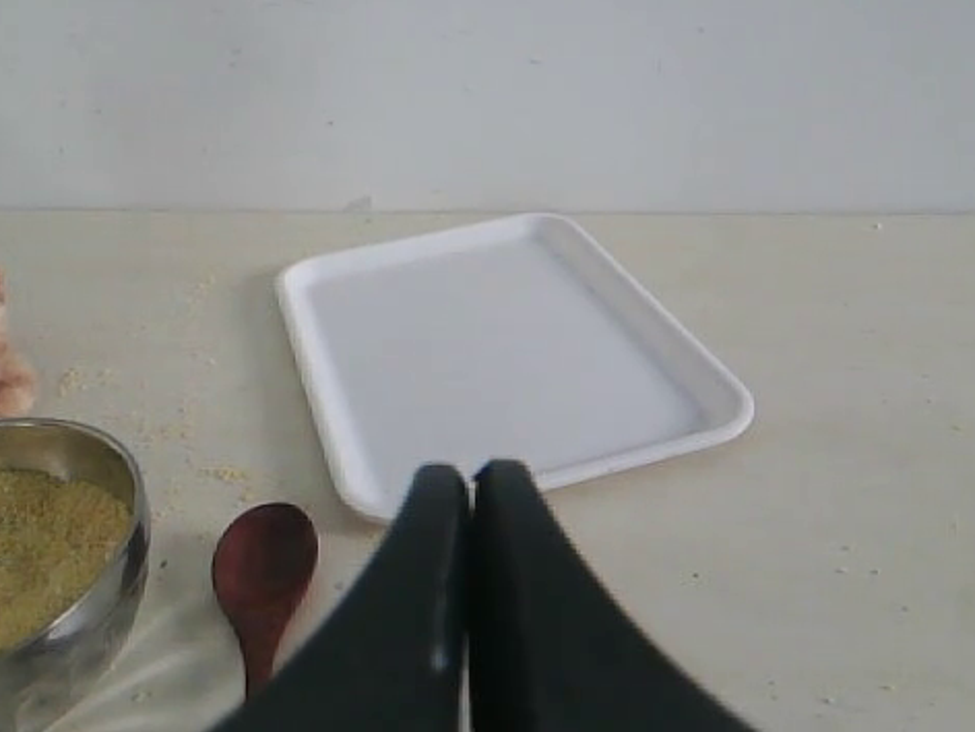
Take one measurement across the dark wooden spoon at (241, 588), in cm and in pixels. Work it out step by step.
Actual span ≈ 3.6 cm
Edges: (213, 577), (295, 611)
Apparent span = sqrt((295 - 213)^2 + (611 - 577)^2) = 89 px
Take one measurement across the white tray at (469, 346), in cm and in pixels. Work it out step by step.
Actual span ≈ 19.6 cm
Edges: (307, 398), (675, 322)
Apparent span = sqrt((675 - 307)^2 + (398 - 322)^2) = 376 px
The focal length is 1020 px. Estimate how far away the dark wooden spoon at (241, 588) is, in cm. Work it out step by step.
Distance = focal length * actual span / apparent span = 1020 * 3.6 / 89 = 41.3 cm
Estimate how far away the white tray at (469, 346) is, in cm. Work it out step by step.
Distance = focal length * actual span / apparent span = 1020 * 19.6 / 376 = 53.2 cm
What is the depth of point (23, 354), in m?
0.576
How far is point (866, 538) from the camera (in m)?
0.407
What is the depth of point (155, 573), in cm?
41.4
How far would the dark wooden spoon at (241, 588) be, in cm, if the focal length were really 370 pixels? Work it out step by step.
Distance = focal length * actual span / apparent span = 370 * 3.6 / 89 = 15.0 cm
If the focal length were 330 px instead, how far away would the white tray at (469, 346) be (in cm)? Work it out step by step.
Distance = focal length * actual span / apparent span = 330 * 19.6 / 376 = 17.2 cm
